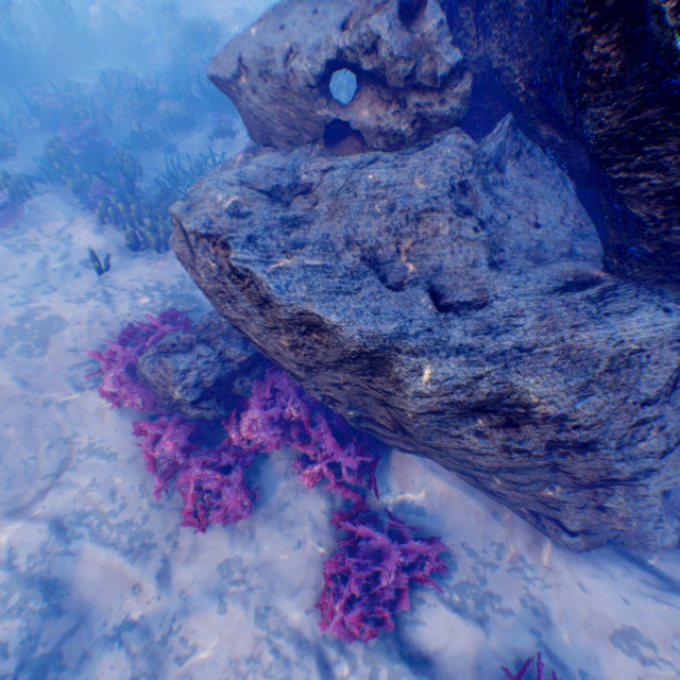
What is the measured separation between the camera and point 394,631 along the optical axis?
4.73 metres

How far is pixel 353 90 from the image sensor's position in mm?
11781

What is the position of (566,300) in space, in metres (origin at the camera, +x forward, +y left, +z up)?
(3.60, -2.40, 0.42)

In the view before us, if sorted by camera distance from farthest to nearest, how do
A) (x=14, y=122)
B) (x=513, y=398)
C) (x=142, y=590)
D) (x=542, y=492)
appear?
(x=14, y=122), (x=142, y=590), (x=542, y=492), (x=513, y=398)

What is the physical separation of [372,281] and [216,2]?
23.0m

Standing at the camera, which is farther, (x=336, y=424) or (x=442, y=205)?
(x=336, y=424)

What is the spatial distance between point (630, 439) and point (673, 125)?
3031 mm

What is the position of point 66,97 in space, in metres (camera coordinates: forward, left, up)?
(12.41, 9.98, 8.86)

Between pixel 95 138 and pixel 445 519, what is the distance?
13782 mm

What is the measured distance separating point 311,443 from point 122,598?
11.3 feet

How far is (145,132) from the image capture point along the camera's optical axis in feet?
37.2

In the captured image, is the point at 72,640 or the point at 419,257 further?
the point at 72,640

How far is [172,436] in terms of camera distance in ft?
19.2

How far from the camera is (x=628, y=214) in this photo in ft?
9.75

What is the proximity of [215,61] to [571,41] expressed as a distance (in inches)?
210

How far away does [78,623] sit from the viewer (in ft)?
15.7

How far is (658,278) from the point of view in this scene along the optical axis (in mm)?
3504

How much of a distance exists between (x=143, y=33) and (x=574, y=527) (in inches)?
997

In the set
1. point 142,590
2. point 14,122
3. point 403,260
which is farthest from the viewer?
point 14,122

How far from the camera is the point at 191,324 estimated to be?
6.99 m

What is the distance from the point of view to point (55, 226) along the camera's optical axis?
8.81 meters

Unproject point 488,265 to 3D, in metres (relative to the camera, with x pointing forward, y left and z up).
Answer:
(3.93, -1.71, 0.87)

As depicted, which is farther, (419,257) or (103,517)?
(103,517)
